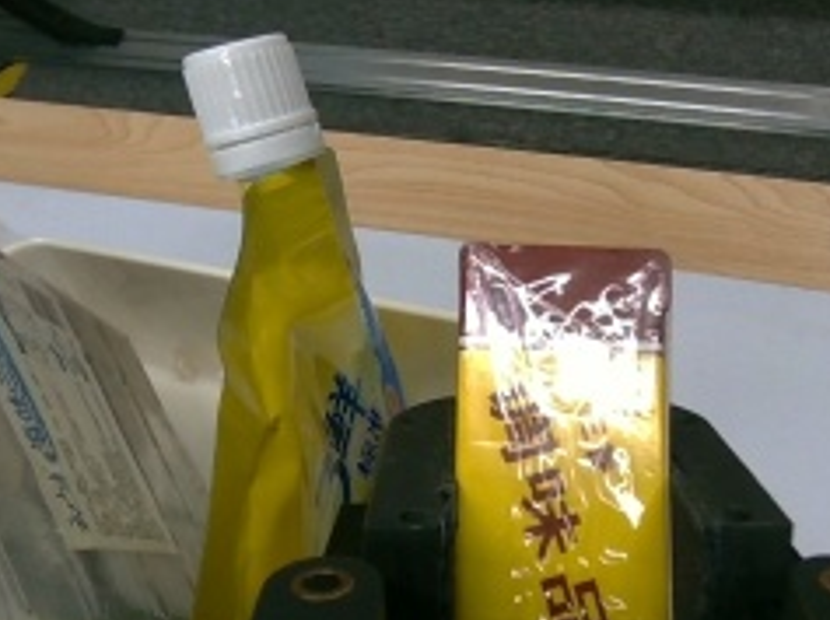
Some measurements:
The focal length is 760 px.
Question: width of the white cap?
Answer: 1.7 cm wide.

Question: Along the viewing direction, how far away is the white cap?
Answer: The camera is 12.3 cm from the white cap.

